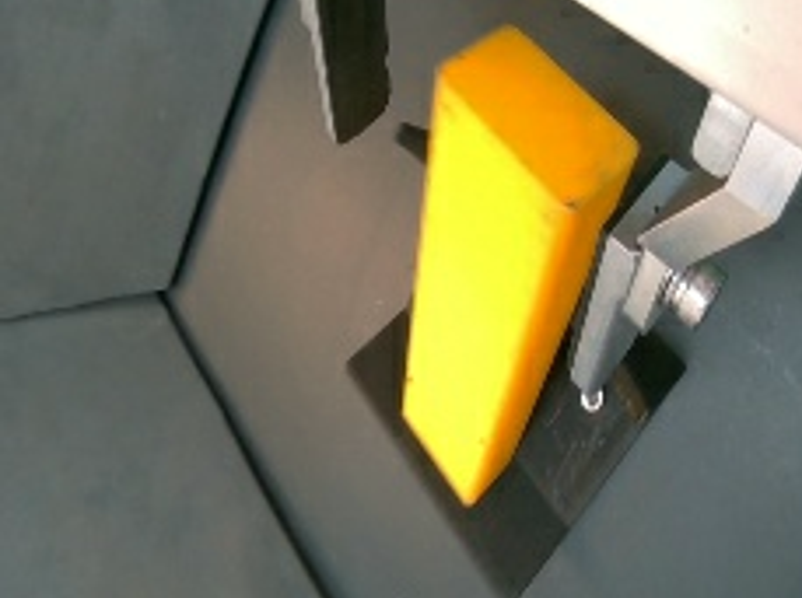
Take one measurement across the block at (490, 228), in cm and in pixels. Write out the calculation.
True size ≈ 14.8 cm
Endpoints: (410, 425), (556, 69)
Size in pixels = √((556 − 410)² + (425 − 69)²) = 385 px
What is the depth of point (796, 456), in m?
0.21
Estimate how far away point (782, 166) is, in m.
0.09
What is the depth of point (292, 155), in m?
0.34
